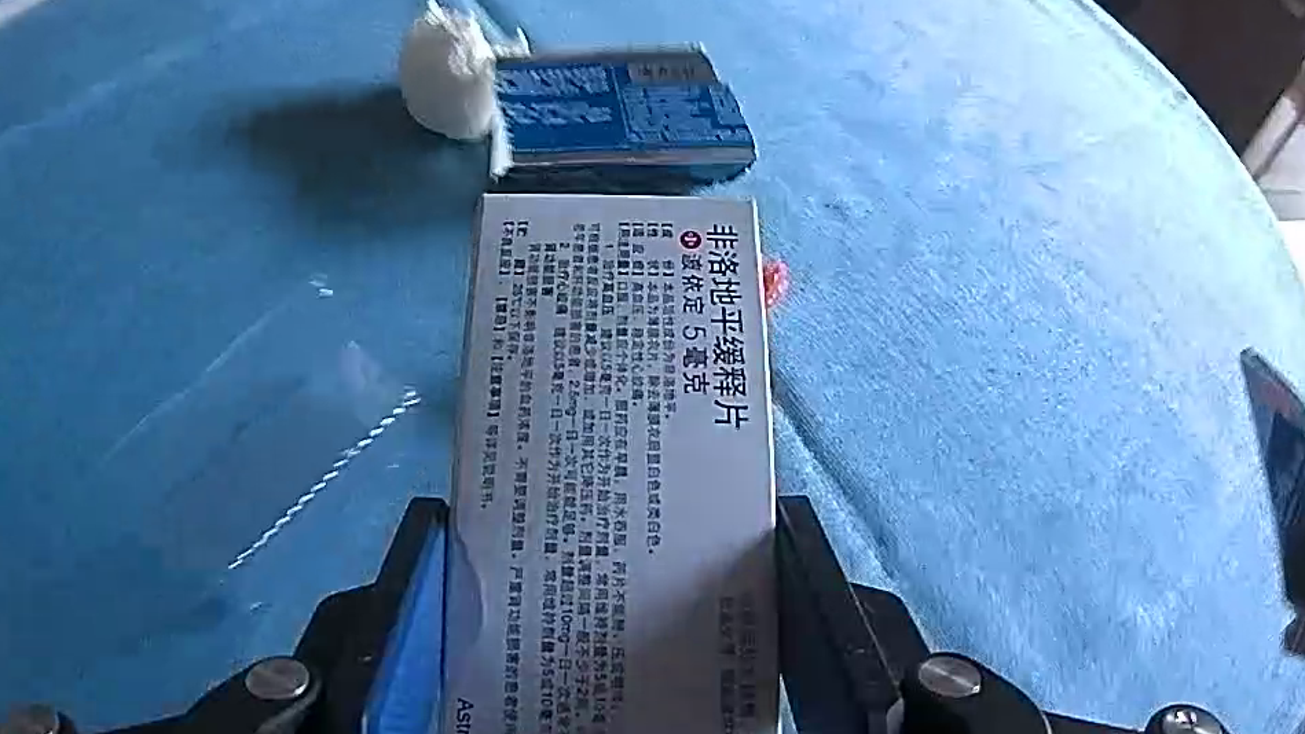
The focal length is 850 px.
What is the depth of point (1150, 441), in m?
0.273
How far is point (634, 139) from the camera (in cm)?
28.5
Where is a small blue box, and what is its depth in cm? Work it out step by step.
Location: (613, 118)
Opposite edges: (502, 124), (742, 116)
Apparent size = √((742 - 502)² + (124 - 116)²) = 240 px
Physical size ≈ 8.6 cm
Distance = focal length × physical size / apparent size = 850 × 8.6 / 240 = 30.5 cm
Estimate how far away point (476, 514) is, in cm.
10.7
